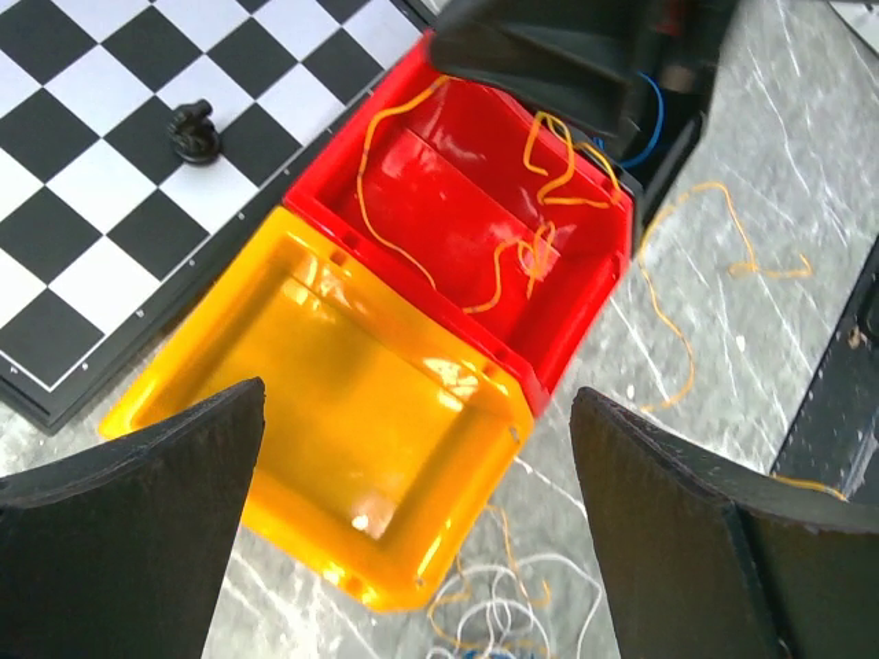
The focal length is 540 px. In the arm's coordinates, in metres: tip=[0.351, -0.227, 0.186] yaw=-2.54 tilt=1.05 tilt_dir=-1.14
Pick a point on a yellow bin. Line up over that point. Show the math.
Yellow bin: pixel (344, 357)
Where the gripper would land: (346, 404)
Error right in the image ≈ -0.003 m
Error up in the image ≈ 0.028 m
Image right, in the arm's axes = (cos(yaw), sin(yaw)) = (cos(-2.54), sin(-2.54)) = (-0.824, -0.566)
Image up, in the arm's axes = (-sin(yaw), cos(yaw)) = (0.566, -0.824)
Move = error right · image right + error up · image up = -0.003 · (-0.824, -0.566) + 0.028 · (0.566, -0.824) = (0.018, -0.021) m
Target = tip + move = (0.351, -0.227) + (0.018, -0.021) = (0.369, -0.248) m
Length of the move = √(0.018² + (-0.021)²) = 0.028 m
Lined up before the move (within 0.02 m)? 0.028 ≥ 0.02, so no
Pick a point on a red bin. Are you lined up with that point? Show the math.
Red bin: pixel (577, 337)
Where the gripper would land: (346, 404)
Error right in the image ≈ 0.129 m
Error up in the image ≈ 0.041 m
Image right, in the arm's axes = (cos(yaw), sin(yaw)) = (cos(-2.54), sin(-2.54)) = (-0.824, -0.566)
Image up, in the arm's axes = (-sin(yaw), cos(yaw)) = (0.566, -0.824)
Move = error right · image right + error up · image up = 0.129 · (-0.824, -0.566) + 0.041 · (0.566, -0.824) = (-0.083, -0.107) m
Target = tip + move = (0.351, -0.227) + (-0.083, -0.107) = (0.268, -0.334) m
Length of the move = √((-0.083)² + (-0.107)²) = 0.135 m
Lined up (within 0.02 m)? 0.135 ≥ 0.02, so no
